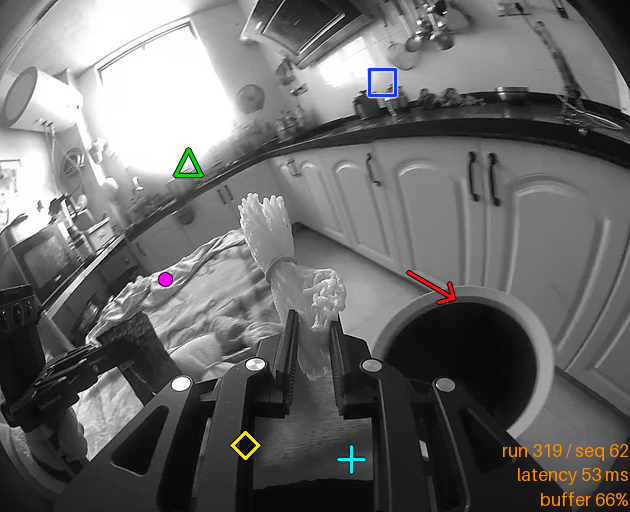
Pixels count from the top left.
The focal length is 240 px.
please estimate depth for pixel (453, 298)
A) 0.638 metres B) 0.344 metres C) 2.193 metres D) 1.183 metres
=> B
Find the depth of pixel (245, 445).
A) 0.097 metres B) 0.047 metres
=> B
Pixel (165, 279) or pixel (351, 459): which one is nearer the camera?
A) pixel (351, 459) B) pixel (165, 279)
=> A
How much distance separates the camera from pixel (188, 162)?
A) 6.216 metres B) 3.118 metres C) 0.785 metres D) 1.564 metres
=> D
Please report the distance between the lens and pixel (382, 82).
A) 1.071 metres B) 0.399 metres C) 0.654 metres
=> A
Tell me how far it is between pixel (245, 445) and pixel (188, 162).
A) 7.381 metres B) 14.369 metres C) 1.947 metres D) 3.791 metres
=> C
